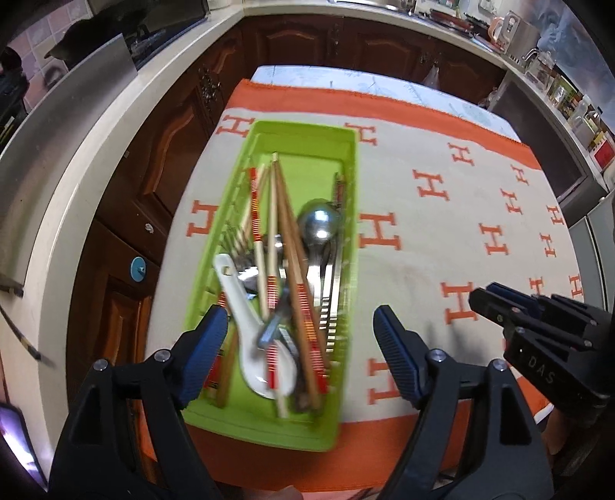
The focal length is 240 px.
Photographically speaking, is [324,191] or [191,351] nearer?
[191,351]

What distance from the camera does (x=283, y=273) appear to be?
0.202 metres

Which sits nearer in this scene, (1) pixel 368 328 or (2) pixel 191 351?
(2) pixel 191 351

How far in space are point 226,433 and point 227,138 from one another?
12.49 inches

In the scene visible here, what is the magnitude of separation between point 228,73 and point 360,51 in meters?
0.498

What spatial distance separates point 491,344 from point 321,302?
0.205 meters

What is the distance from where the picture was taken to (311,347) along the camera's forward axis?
6.42 inches

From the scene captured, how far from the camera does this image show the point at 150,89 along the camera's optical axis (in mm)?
225

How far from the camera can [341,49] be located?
648mm

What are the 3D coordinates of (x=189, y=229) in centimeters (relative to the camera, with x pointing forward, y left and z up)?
(22.6, 11.7, 1.4)

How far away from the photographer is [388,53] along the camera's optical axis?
2.104 feet

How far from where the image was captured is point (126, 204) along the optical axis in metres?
0.251

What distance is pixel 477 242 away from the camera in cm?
23.3

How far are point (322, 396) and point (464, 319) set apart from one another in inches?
6.53

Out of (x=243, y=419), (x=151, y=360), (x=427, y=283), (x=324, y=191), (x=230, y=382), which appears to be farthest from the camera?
(x=324, y=191)

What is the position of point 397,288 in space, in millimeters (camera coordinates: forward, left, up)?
(210, -92, -44)

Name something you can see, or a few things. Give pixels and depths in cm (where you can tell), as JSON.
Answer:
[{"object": "white ceramic spoon", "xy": [246, 327], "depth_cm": 17.4}, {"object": "pale L-shaped counter", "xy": [88, 154]}, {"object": "lime-green plastic tray", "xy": [304, 129], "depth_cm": 24.4}, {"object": "round metal spoon", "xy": [319, 223], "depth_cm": 22.0}]

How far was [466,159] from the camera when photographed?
0.295m
